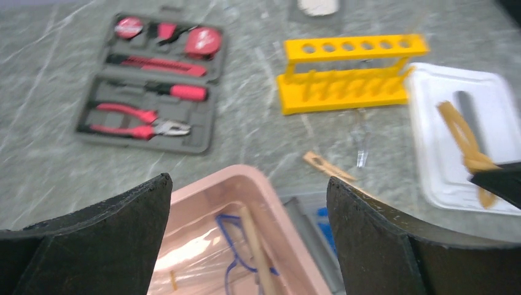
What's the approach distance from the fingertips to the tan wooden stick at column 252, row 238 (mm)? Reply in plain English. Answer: Along where the gripper points, the separation between its tips and the tan wooden stick at column 252, row 238 is 42 mm.
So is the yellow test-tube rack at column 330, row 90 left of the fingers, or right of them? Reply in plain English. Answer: To grasp the yellow test-tube rack at column 330, row 90, the jaws have to slide right.
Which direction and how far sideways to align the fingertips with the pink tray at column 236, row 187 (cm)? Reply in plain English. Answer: The left/right gap between the gripper fingers and the pink tray at column 236, row 187 measures 2.1 cm to the left.
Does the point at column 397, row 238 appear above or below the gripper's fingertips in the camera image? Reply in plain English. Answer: In the camera image, the point at column 397, row 238 is below the gripper's fingertips.
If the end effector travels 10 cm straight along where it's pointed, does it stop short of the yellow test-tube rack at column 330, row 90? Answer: Yes
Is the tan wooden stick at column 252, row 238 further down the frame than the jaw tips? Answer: Yes.
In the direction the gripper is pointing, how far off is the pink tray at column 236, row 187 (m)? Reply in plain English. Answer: To be level with the pink tray at column 236, row 187, the gripper must still advance 0.071 m.
